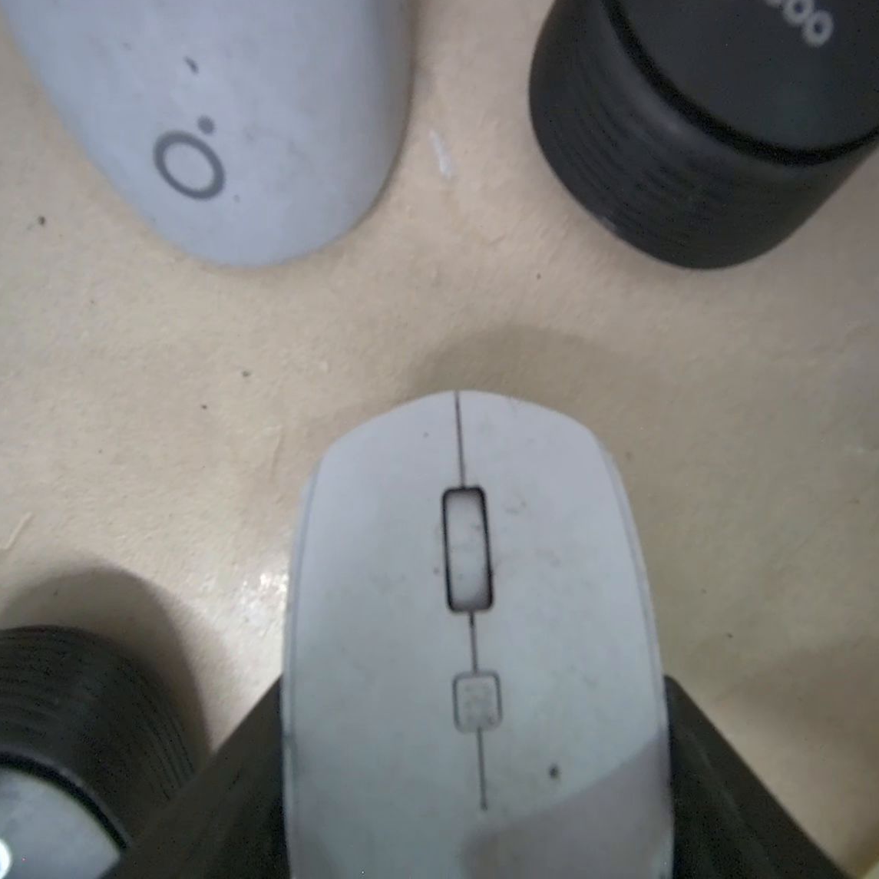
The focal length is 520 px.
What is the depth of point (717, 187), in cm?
8.3
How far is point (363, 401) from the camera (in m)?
0.114
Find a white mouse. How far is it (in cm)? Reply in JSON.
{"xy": [542, 791], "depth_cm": 6.9}
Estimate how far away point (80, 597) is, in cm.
12.2
